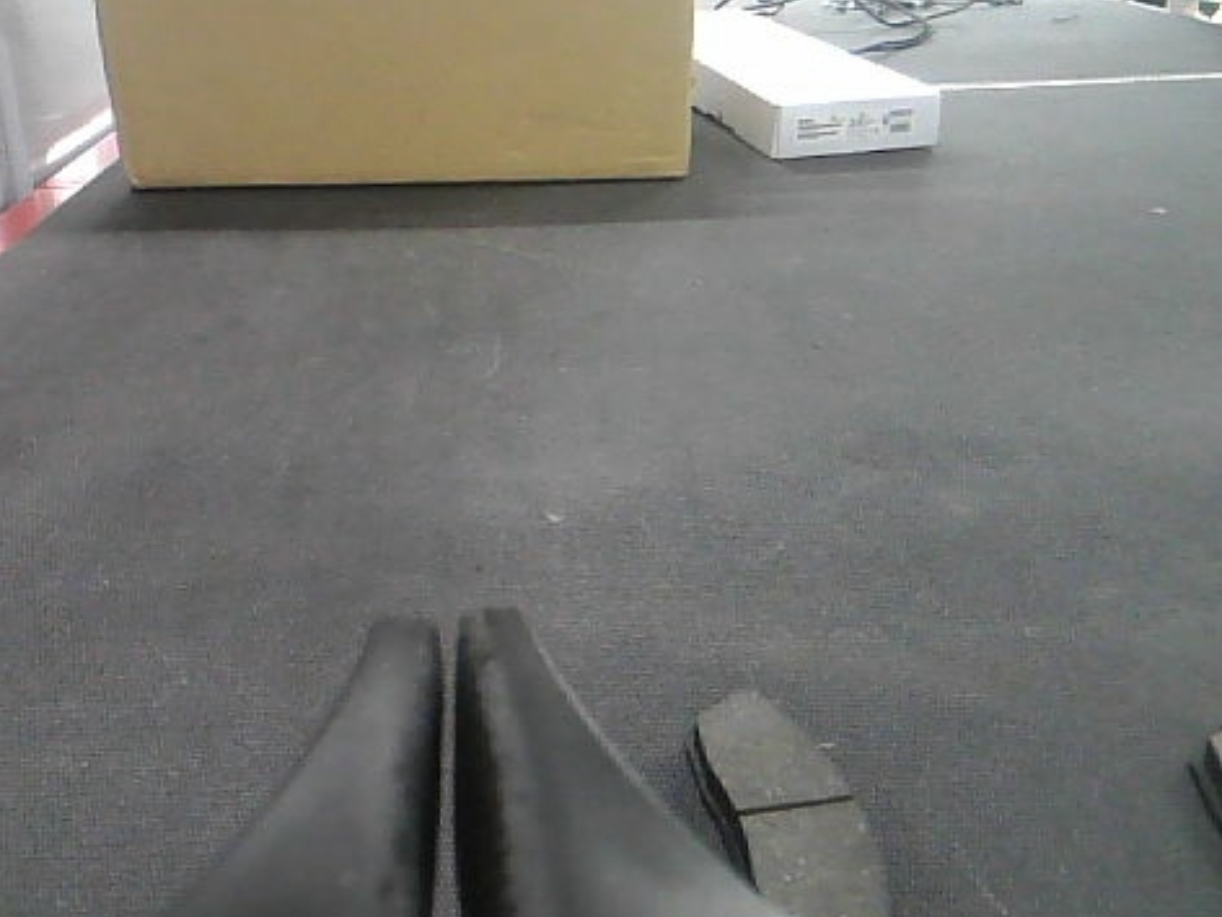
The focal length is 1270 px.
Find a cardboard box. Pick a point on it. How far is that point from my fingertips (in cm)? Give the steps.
Where the fingertips would meet: at (452, 700), depth ≈ 12.0 cm
Cardboard box: at (420, 14), depth ≈ 98.0 cm
Ahead = object depth - fingertip depth = 98.0 - 12.0 = 86.0 cm
Right of the fingertips ≈ -2.3 cm
Down from the fingertips ≈ -31.2 cm
Straight-line distance = √(ahead² + right² + down²) = √(86.0² + (-2.3)² + (-31.2)²) = 91.5 cm
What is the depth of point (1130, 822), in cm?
34.7
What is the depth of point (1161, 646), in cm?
41.8
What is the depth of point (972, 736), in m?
0.382
